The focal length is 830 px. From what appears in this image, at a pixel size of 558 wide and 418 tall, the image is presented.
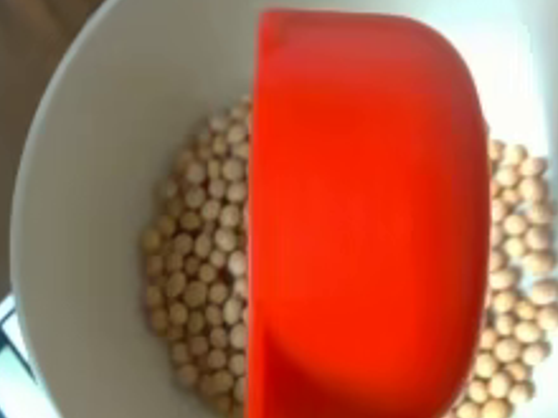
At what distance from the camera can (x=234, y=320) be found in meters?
0.240

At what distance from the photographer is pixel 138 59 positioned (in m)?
0.218

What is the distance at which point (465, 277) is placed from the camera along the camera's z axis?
0.095 metres

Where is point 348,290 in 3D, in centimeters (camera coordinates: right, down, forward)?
(0.8, 0.9, 9.1)

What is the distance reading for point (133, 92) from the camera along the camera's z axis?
221 mm

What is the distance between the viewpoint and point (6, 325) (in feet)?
0.925

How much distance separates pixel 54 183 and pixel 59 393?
0.053m

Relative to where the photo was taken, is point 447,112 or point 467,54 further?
point 467,54

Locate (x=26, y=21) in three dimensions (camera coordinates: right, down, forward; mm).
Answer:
(-99, -73, 329)

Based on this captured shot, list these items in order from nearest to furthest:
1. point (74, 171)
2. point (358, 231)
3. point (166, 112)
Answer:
point (358, 231) < point (74, 171) < point (166, 112)

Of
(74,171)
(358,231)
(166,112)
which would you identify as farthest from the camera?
(166,112)

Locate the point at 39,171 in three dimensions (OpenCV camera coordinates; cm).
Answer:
(-6.0, -0.9, 20.4)

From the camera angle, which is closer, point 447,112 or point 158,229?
point 447,112

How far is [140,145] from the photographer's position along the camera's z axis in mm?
231

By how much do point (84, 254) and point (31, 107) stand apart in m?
0.125

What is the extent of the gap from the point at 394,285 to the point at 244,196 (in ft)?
0.508

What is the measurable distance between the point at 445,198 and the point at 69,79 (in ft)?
0.441

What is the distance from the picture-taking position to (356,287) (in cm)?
9.1

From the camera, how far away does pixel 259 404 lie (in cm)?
8.7

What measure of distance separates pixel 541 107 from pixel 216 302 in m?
0.106

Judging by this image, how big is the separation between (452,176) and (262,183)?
22 mm

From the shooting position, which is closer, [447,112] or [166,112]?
[447,112]

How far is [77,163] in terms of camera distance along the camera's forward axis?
21.3cm
